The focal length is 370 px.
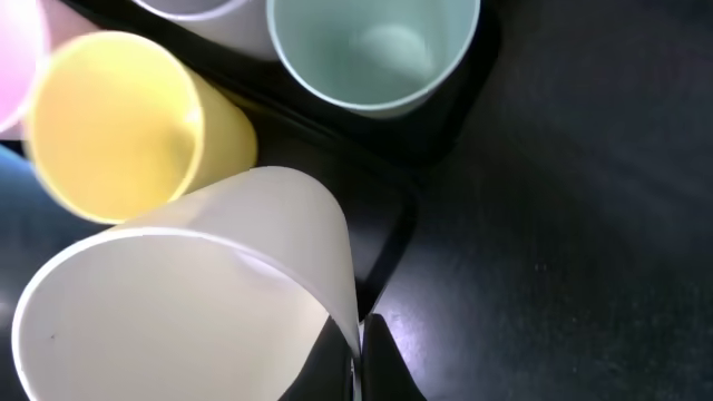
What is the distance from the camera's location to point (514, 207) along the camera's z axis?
209 millimetres

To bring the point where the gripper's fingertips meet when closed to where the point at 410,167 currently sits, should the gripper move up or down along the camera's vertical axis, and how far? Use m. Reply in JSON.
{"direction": "up", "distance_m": 0.051}

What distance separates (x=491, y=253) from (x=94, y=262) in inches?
7.50

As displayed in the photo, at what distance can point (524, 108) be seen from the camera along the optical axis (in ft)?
0.666

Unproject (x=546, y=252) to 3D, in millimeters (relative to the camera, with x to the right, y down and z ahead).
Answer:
(109, 28, 209)

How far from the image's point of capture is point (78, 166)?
0.512ft

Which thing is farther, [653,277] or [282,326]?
[653,277]

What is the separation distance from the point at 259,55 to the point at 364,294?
15.8cm

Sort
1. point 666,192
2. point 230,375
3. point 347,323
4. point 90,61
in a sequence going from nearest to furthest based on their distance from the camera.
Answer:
point 347,323 < point 230,375 < point 90,61 < point 666,192

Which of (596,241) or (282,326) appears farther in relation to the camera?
(596,241)

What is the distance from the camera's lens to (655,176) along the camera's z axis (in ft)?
0.645

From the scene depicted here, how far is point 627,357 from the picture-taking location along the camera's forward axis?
0.207 meters

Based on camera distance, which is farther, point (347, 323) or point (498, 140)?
point (498, 140)

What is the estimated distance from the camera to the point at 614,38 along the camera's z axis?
0.193m

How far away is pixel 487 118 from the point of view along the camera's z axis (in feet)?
0.677

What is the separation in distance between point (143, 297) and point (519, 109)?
201 mm

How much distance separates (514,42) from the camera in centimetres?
20.1

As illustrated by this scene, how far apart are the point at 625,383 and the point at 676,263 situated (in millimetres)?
75

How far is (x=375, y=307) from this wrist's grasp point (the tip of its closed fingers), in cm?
13.5

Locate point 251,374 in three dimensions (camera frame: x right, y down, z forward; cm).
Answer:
(-3.7, 6.0, 12.8)

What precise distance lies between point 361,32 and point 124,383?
0.636ft

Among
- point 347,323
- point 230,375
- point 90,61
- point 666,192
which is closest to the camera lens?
point 347,323

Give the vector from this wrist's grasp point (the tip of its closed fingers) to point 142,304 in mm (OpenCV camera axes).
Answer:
(-69, 3, 17)

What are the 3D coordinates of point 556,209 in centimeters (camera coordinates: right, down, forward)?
(11.4, 0.3, 20.6)

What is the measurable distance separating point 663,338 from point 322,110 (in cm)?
23.5

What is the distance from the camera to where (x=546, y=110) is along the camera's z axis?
0.202 meters

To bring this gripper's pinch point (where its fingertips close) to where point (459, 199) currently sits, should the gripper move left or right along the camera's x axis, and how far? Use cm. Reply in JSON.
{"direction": "right", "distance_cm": 6.0}
